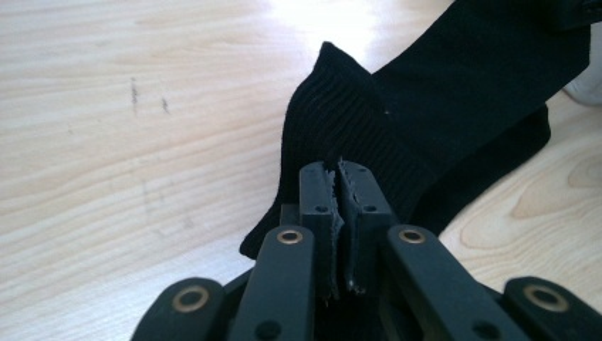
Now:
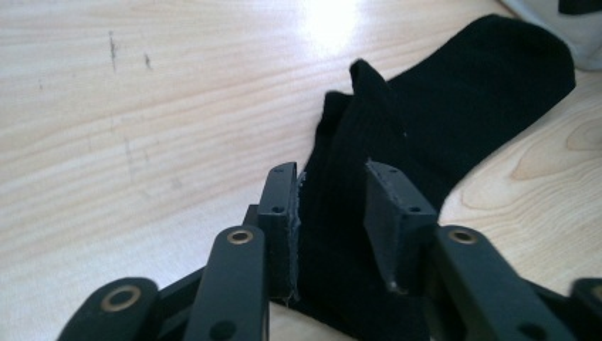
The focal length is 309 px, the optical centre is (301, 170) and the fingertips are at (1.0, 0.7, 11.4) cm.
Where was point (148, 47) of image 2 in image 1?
[165, 91]
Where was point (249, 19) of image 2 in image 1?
[258, 62]
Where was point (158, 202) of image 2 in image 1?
[171, 241]
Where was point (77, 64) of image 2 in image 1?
[102, 109]
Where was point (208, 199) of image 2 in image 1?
[216, 238]
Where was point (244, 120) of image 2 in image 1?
[252, 160]
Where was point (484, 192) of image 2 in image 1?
[484, 231]
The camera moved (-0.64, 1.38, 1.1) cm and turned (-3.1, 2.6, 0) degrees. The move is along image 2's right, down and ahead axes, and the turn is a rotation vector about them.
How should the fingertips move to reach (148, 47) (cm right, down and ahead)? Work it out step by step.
In image 1: (165, 91)
Lens distortion: small
With the camera's turn undone = (165, 91) rotated by (3.1, -2.6, 0) degrees = (146, 71)
Disparity in y = 71 - 47 = 24 px
Pixels from centre = 71 - 170 = -99 px
Depth = (focal length × move down - pixels from centre × move ahead) / disparity = (309 × 1.38 - (-99) × 1.1) / 24 = (426.42 - (-108.9)) / 24 = 535.32 / 24 = 22.3 cm
Right of the camera = (x - centre x) × depth / focal length = (148 - 301) × 22.3 / 309 = -11.0 cm
Down from the camera = (y - centre y) × depth / focal length = (47 - 170) × 22.3 / 309 = -8.9 cm
From the fingertips = (right, down, depth) - fingertips = (-11.0, -8.9, 22.3) - (1.0, 0.7, 11.4) = (-12.0, -9.6, 10.9) cm
If I closed now, would that point be between the fingertips? no
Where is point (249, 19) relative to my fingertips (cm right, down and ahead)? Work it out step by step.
In image 1: (258, 62)
Lens distortion: small
With the camera's turn undone = (258, 62) rotated by (3.1, -2.6, 0) degrees = (243, 42)
Disparity in y = 42 - 19 = 23 px
Pixels from centre = 42 - 170 = -128 px
Depth = (focal length × move down - pixels from centre × move ahead) / disparity = (309 × 1.38 - (-128) × 1.1) / 23 = (426.42 - (-140.8)) / 23 = 567.22 / 23 = 24.7 cm
Right of the camera = (x - centre x) × depth / focal length = (249 - 301) × 24.7 / 309 = -4.2 cm
Down from the camera = (y - centre y) × depth / focal length = (19 - 170) × 24.7 / 309 = -12.1 cm
From the fingertips = (right, down, depth) - fingertips = (-4.2, -12.1, 24.7) - (1.0, 0.7, 11.4) = (-5.2, -12.8, 13.3) cm
If I closed now, would that point be between the fingertips? no
